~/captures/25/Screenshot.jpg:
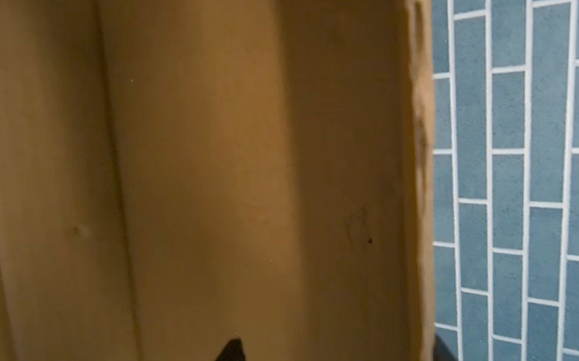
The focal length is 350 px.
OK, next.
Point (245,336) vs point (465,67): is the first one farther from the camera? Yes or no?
No
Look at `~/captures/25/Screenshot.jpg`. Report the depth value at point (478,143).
417 mm
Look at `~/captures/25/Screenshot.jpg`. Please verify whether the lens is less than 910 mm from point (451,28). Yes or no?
Yes
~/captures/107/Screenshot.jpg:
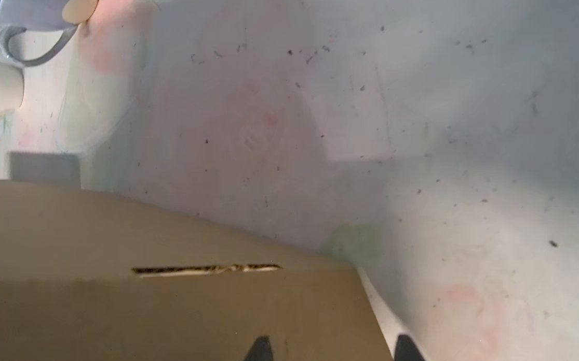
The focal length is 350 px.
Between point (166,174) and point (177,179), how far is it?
18 mm
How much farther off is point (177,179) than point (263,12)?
71 mm
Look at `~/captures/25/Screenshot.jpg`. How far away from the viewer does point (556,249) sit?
407 mm
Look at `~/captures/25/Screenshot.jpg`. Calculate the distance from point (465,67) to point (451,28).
46 mm
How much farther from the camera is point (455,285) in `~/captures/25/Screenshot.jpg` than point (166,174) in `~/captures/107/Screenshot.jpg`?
183 mm
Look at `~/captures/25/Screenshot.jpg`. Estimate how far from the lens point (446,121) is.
430 mm
